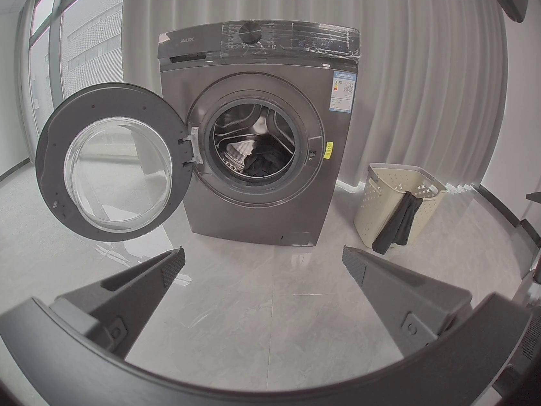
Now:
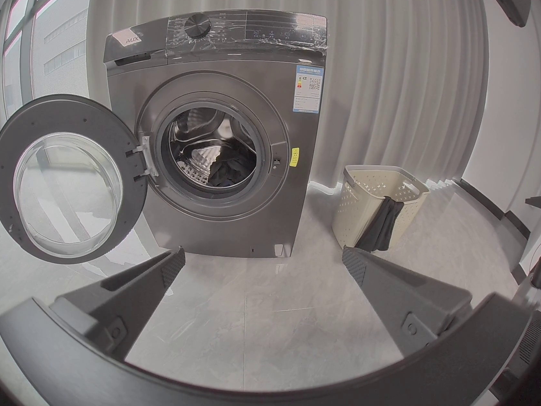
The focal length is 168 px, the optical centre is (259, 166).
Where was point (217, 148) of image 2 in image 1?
[251, 142]
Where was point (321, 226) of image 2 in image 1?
[343, 220]
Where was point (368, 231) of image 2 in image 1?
[389, 225]
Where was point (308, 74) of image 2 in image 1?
[343, 78]
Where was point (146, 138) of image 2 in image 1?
[195, 129]
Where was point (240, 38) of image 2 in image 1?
[288, 46]
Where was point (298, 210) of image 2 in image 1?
[327, 201]
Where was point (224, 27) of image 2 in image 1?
[273, 35]
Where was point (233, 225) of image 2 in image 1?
[267, 212]
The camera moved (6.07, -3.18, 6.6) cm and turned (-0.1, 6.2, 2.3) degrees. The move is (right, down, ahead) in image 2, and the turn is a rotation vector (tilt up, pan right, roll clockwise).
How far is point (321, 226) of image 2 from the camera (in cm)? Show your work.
In image 1: (343, 220)
Lens distortion: too large to triangulate
Depth by eye ~ 84.6 cm
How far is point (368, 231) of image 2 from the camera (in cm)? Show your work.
In image 1: (389, 225)
Lens distortion: too large to triangulate
Depth by eye ~ 52.2 cm
